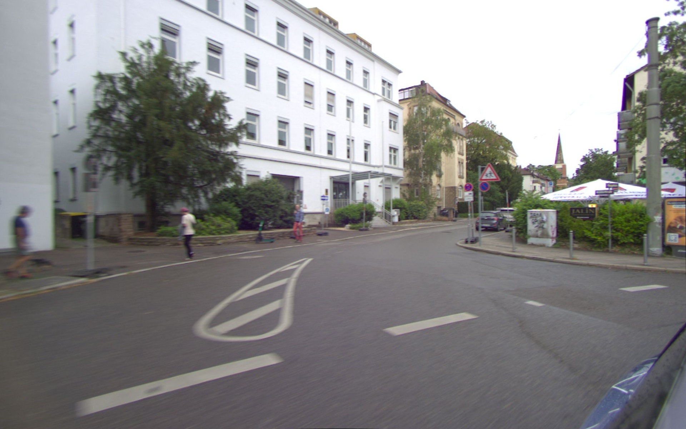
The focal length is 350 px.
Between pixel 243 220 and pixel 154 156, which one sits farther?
pixel 243 220

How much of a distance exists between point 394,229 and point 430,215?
67.1ft

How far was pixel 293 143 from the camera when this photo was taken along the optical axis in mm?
29826

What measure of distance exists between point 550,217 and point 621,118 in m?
24.4

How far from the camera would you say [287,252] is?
12786 millimetres

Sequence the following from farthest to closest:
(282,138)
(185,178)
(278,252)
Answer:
(282,138) > (185,178) > (278,252)

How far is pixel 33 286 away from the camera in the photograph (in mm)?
6889

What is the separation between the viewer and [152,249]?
46.6 feet

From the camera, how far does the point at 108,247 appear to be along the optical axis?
15080mm

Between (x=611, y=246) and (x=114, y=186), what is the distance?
78.9 ft

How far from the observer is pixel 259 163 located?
2695cm

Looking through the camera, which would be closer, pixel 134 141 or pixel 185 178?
pixel 134 141

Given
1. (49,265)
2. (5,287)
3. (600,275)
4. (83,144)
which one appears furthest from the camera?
(83,144)

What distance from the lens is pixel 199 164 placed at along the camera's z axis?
18580 mm

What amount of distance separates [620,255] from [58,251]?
814 inches

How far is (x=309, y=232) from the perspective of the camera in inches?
880

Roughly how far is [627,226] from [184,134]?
19625 mm

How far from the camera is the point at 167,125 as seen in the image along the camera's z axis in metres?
16.0

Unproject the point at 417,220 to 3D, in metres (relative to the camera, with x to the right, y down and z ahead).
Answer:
(8.47, 1.00, 37.96)

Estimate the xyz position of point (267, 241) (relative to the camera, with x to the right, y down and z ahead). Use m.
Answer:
(-3.63, 1.54, 18.21)

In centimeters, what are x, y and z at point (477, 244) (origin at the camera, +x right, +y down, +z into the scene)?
(586, 138, 1492)

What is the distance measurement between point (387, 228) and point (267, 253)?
1624 centimetres

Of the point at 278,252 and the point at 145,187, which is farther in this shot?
the point at 145,187
